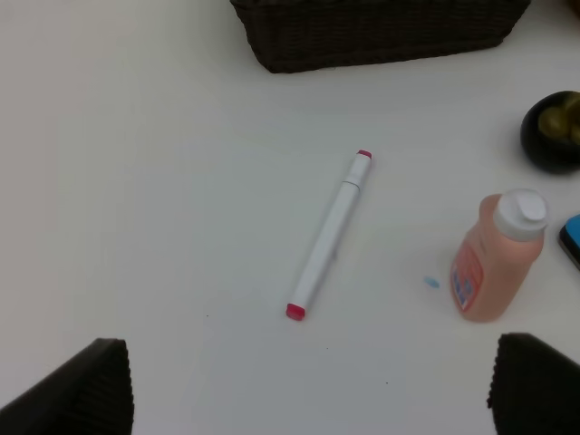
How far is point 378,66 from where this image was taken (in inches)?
19.90

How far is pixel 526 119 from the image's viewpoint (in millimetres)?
432

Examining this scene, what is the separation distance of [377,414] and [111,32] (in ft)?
1.378

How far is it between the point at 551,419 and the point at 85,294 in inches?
13.34

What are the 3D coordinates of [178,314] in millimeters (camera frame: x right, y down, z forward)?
(-74, 66, 369)

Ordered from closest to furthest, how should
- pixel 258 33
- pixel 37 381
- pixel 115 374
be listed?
pixel 115 374 → pixel 37 381 → pixel 258 33

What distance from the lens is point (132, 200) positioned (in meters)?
0.422

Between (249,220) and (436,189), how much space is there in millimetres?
146

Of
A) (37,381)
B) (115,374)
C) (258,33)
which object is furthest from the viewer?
(258,33)

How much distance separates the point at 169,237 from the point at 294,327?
115 millimetres

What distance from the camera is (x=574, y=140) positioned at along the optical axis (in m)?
0.407

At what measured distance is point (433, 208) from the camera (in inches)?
16.43

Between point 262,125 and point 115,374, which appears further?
point 262,125

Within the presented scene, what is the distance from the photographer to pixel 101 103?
1.576 feet

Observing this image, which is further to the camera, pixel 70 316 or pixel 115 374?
pixel 70 316

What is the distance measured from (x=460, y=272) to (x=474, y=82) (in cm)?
21.0

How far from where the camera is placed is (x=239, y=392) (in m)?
0.340

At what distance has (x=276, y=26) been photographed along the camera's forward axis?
1.441ft

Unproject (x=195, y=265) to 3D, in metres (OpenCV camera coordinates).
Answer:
(-0.066, 0.036, 0.390)

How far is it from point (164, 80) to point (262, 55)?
0.305 feet

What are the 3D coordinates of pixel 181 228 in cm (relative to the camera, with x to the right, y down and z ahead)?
(-7.9, 1.0, 40.8)

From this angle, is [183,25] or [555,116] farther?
[183,25]

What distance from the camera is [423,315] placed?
0.368m
